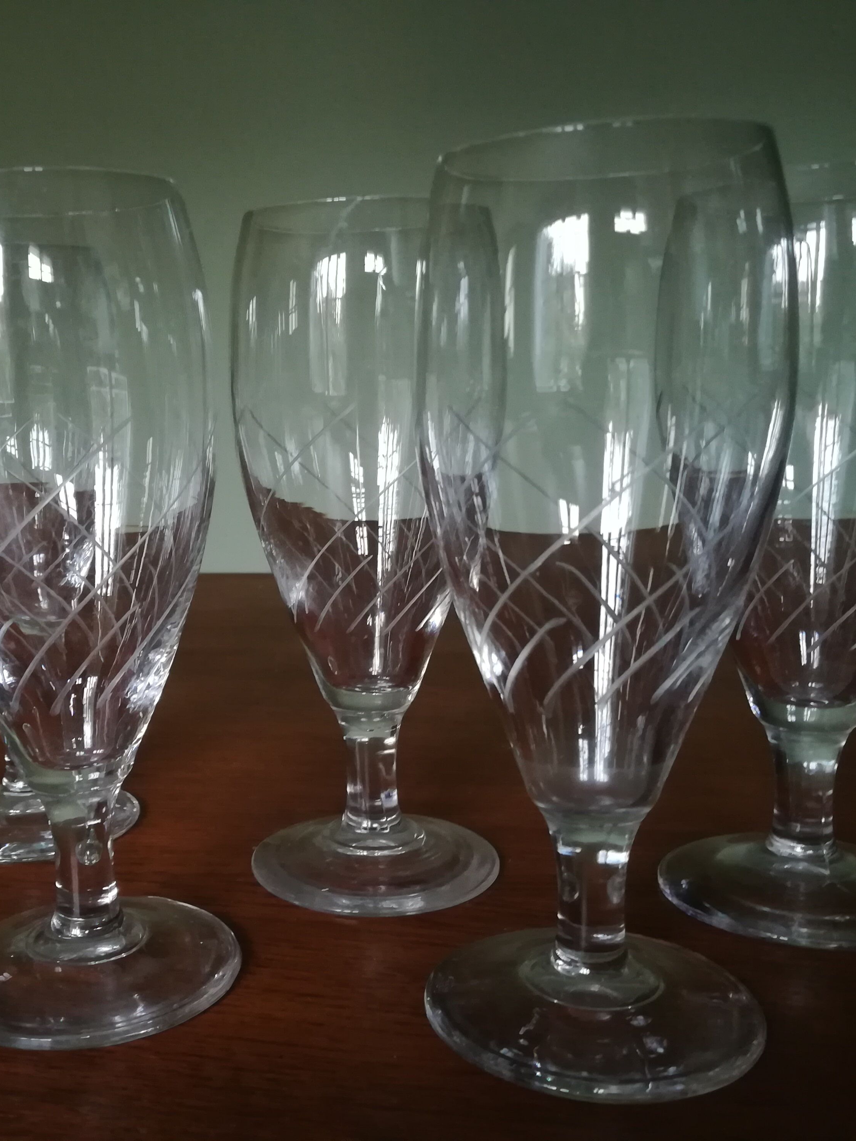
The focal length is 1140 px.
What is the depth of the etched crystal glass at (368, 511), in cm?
29.7
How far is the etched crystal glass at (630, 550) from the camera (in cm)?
22.4
